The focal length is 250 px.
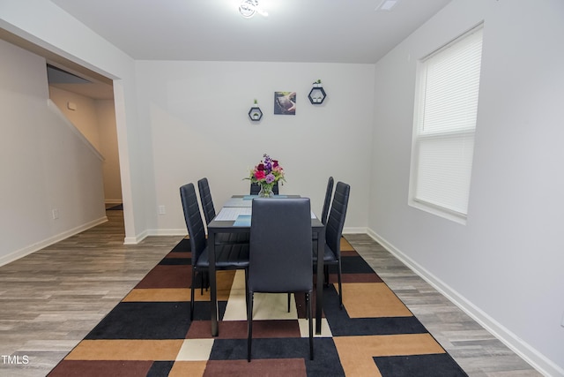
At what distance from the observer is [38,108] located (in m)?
3.35

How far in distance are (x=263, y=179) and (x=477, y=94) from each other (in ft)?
6.16

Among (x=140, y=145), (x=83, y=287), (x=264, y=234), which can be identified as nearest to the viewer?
(x=264, y=234)

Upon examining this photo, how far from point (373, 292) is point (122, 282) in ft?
7.97

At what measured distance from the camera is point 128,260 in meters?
3.02

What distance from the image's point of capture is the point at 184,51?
3.31m

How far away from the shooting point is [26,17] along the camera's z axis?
194 cm

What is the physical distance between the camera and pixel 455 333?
70.6 inches

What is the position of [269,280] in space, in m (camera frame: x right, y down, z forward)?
(-0.08, 0.57, 1.57)

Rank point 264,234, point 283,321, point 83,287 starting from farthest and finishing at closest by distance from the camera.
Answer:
point 83,287, point 283,321, point 264,234

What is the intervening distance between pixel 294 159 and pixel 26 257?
363 centimetres

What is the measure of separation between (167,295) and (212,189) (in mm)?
1879

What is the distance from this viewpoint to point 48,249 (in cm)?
331

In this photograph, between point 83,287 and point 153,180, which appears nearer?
point 83,287

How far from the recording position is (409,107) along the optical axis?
2889 mm

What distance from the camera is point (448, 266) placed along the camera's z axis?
7.41 ft

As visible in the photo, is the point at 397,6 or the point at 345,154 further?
the point at 345,154

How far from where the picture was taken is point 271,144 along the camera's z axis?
12.6ft

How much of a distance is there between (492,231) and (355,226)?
2293mm

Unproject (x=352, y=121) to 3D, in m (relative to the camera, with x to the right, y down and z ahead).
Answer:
(1.07, -1.03, 3.84)

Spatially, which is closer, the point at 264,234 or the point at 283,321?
the point at 264,234

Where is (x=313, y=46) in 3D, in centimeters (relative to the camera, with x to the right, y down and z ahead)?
(39, -176, 311)

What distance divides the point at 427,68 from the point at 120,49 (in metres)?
3.70
